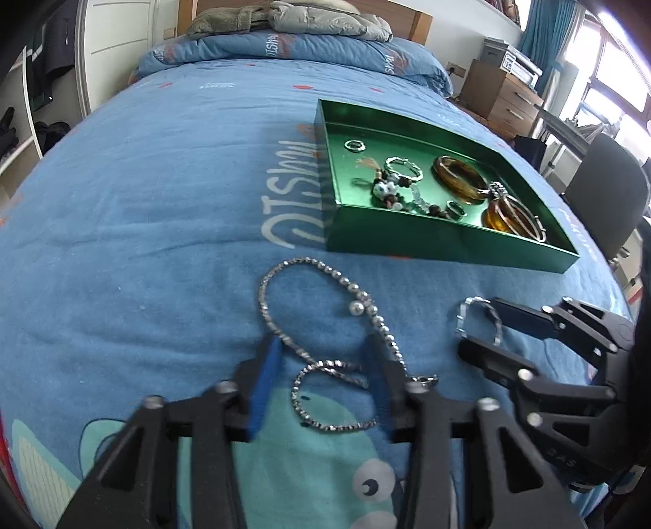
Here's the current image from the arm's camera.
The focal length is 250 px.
### What's the camera depth reading for the wooden dresser @ (500, 97)? Reply in plain English.
It's 100.6 cm away.

### What's the camera depth reading for pixel (265, 108)? Reply in plain English.
It's 28.8 cm away.

### What's the camera depth reading for pixel (479, 213)? Reply in plain English.
It's 21.5 cm away.

### What's the camera depth reading for pixel (201, 112)? Reply in plain English.
It's 27.1 cm away.

